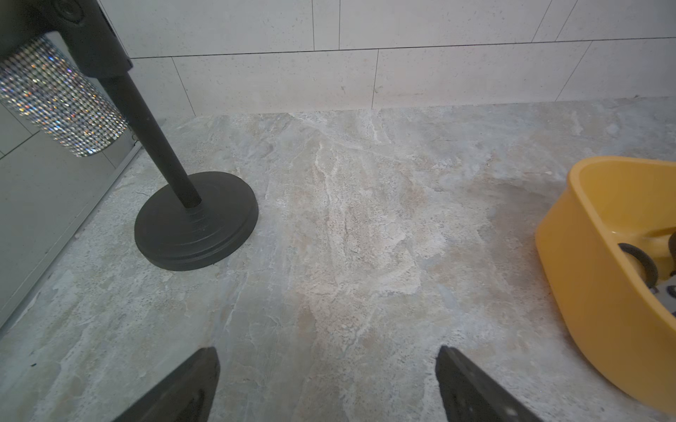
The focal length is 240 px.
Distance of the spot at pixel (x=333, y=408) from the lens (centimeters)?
14.0
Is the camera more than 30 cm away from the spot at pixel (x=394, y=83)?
yes
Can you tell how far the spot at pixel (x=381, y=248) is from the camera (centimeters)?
20.9
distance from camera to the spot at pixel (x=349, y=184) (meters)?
0.261
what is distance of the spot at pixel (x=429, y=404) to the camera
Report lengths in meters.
0.140
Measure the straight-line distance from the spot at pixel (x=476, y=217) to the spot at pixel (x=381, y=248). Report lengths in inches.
4.1
